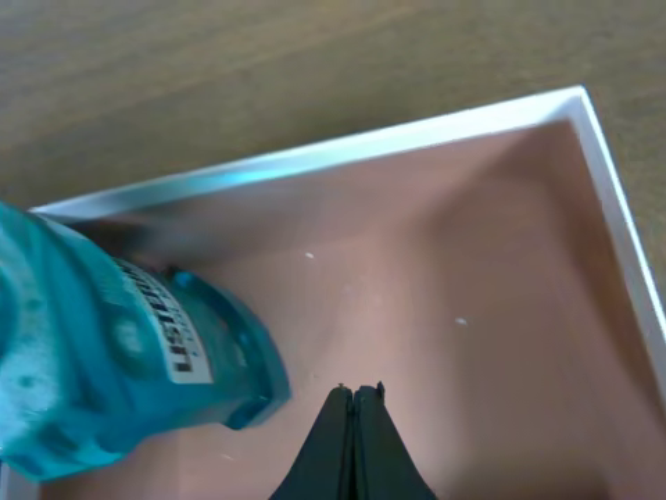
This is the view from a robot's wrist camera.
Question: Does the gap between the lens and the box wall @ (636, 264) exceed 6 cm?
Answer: Yes.

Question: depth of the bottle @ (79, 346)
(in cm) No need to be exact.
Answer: 12 cm.

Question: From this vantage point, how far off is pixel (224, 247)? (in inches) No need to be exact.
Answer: 9 in.

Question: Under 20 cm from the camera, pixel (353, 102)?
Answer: No.

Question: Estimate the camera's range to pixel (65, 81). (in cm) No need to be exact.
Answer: 32 cm.

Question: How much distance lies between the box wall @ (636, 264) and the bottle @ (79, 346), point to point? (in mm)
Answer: 145 mm.

